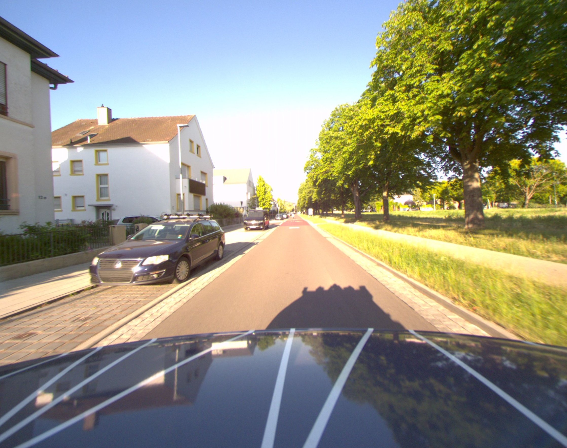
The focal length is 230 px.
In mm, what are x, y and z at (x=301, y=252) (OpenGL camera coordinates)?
(738, -1193, -9692)

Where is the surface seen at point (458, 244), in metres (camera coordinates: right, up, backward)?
(5.79, -0.67, -7.44)

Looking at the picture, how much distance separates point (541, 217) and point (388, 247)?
1081 centimetres

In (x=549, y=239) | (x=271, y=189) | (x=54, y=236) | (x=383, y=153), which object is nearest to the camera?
(x=549, y=239)

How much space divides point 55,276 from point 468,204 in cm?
1543

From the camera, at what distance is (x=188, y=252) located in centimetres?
587

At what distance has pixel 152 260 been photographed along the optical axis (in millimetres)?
4899

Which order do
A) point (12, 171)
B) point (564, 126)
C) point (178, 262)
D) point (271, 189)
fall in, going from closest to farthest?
1. point (178, 262)
2. point (12, 171)
3. point (564, 126)
4. point (271, 189)

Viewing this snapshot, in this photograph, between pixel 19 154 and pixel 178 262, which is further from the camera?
pixel 19 154

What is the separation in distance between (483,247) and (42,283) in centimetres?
1198

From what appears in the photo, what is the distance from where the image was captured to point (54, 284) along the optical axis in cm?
602

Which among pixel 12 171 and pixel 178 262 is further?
pixel 12 171

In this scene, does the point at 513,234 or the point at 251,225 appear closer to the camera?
the point at 513,234

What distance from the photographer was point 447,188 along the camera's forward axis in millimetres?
56167

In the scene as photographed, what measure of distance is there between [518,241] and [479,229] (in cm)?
272

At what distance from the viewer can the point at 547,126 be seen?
10.4 meters

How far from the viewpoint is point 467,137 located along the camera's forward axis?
32.3 feet

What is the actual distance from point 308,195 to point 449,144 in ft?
162

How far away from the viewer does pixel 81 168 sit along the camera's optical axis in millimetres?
19243

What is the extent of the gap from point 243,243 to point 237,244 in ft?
2.17

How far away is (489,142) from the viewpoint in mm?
8728

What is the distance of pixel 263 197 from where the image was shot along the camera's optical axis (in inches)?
2087

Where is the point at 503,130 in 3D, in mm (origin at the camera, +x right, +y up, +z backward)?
(9298, 3930, -9196)
